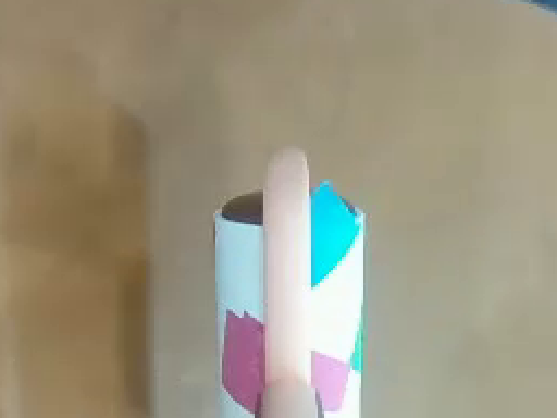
> Depth estimate for the drum seen at (x=336, y=310), please.
A) 123 mm B) 185 mm C) 82 mm
B) 185 mm
> quick check: pixel (x=458, y=262) or pixel (x=90, y=129) closer to cam?
A) pixel (x=90, y=129) B) pixel (x=458, y=262)
A) pixel (x=90, y=129)
> I need to know if pixel (x=388, y=264) is closer than 800 mm to the camera.
A) Yes B) No
A) Yes
> What depth would a depth sensor at the camera report for pixel (x=249, y=303)?
A) 93 mm B) 187 mm C) 46 mm D) 378 mm
B) 187 mm
> Hey, which is nearer the camera, pixel (x=9, y=120) or pixel (x=416, y=347)?
A) pixel (x=416, y=347) B) pixel (x=9, y=120)
B) pixel (x=9, y=120)
> How far is pixel (x=40, y=301) from me, looking through this camera?
A) 335 mm B) 227 mm
B) 227 mm
> Pixel (x=416, y=347) from the drum seen at (x=336, y=310), distance?
A) 266 mm B) 94 mm C) 133 mm D) 188 mm
A) 266 mm
